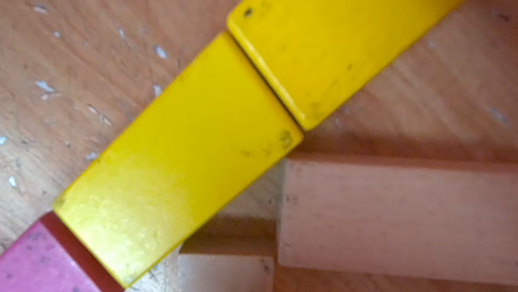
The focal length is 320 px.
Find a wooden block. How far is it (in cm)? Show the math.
Position in the image: (217, 130)
Edge pixels: (86, 245), (265, 83)
Size in pixels = sqrt((265 - 86)^2 + (245 - 83)^2) = 241 px
Actual size ≈ 5.7 cm
Distance from the camera = focal length * actual size / size in pixels = 320 * 5.7 / 241 = 7.6 cm
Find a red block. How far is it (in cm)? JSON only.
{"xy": [47, 289], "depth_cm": 8.5}
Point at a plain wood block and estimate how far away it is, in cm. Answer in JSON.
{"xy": [223, 267], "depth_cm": 8.2}
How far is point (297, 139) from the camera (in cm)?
7.2
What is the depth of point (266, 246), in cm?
8.6
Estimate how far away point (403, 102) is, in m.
0.081
